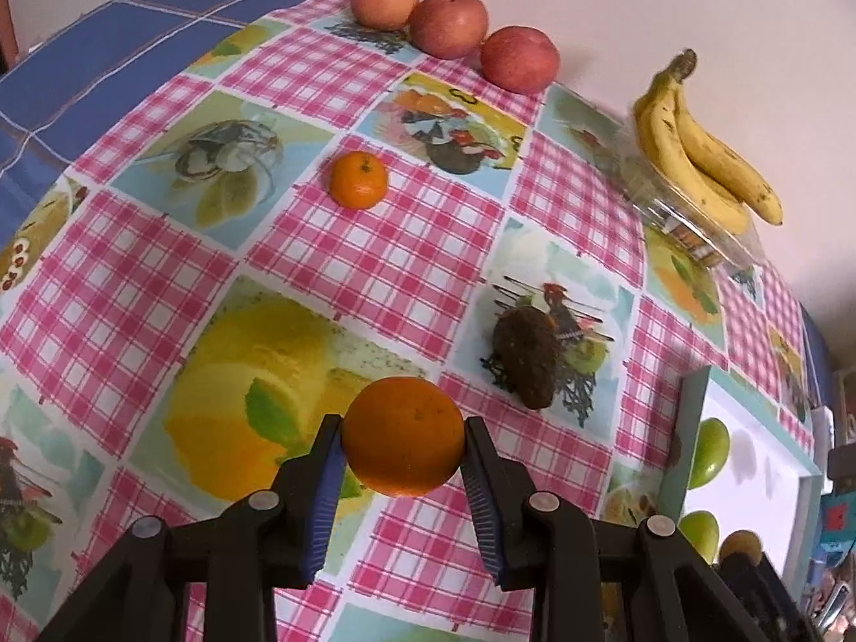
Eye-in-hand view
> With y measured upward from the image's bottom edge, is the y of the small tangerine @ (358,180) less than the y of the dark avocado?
no
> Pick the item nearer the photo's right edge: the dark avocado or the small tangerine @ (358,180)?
the dark avocado
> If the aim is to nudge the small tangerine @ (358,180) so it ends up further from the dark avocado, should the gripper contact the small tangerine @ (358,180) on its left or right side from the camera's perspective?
right
